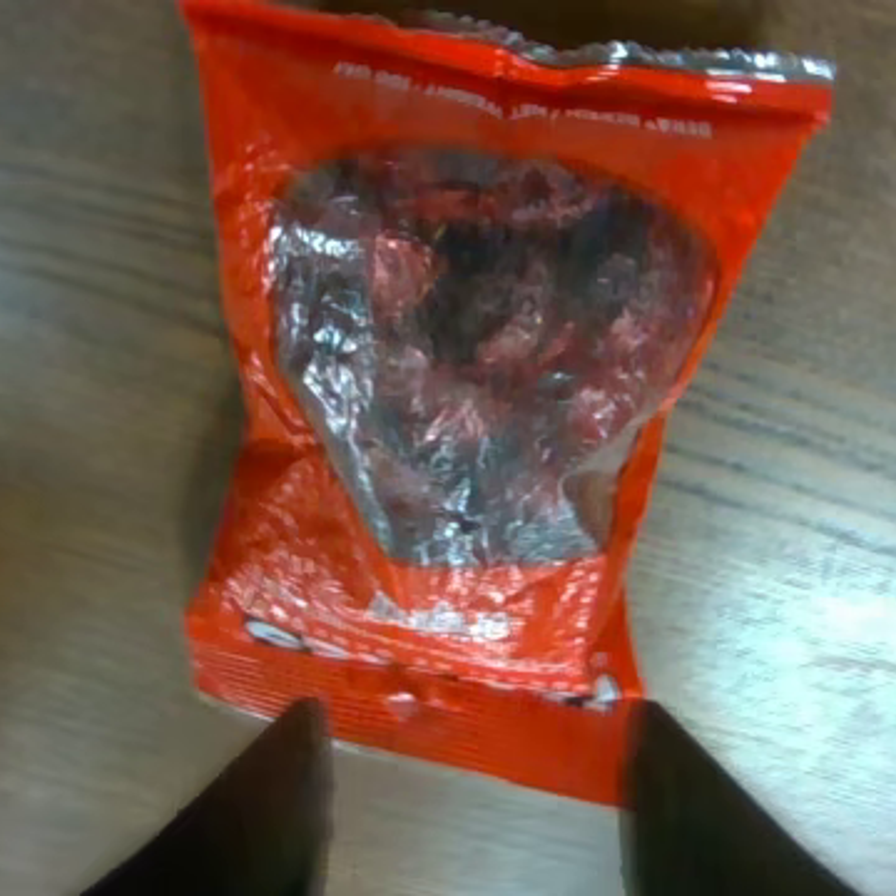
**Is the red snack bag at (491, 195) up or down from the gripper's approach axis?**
Up.

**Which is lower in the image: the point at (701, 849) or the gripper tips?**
The point at (701, 849).

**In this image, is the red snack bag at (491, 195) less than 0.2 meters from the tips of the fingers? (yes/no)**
Yes.

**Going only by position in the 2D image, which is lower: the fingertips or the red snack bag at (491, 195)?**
The fingertips.

